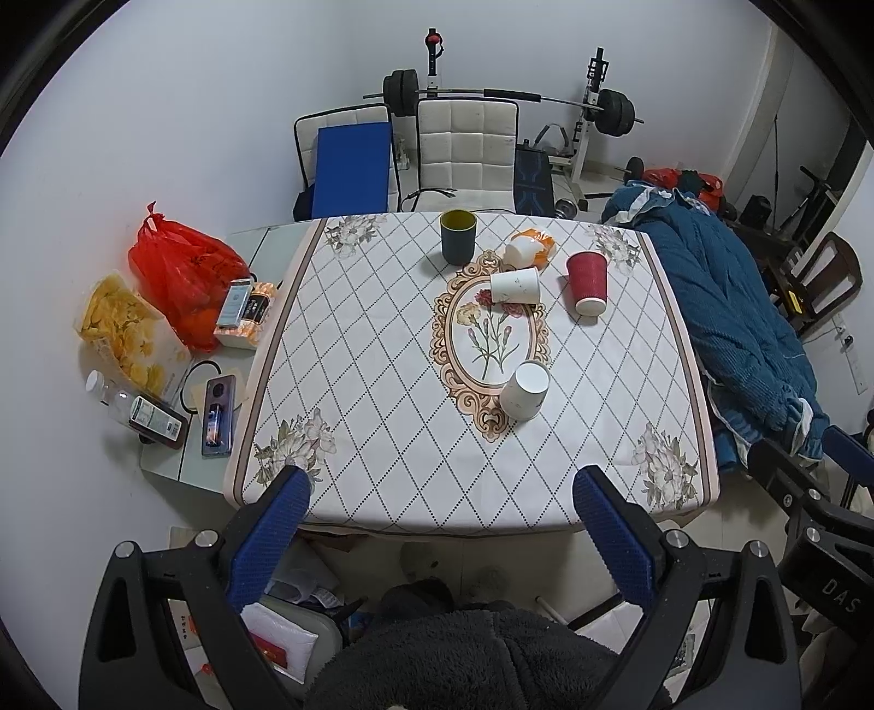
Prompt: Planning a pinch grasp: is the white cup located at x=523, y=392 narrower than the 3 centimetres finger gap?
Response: no

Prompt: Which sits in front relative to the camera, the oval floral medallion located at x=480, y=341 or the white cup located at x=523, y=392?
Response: white cup

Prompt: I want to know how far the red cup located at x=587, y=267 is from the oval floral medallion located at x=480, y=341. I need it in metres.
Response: 0.265

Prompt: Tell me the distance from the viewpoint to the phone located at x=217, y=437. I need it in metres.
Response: 0.517

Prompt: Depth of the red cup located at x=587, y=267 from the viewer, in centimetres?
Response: 59.4

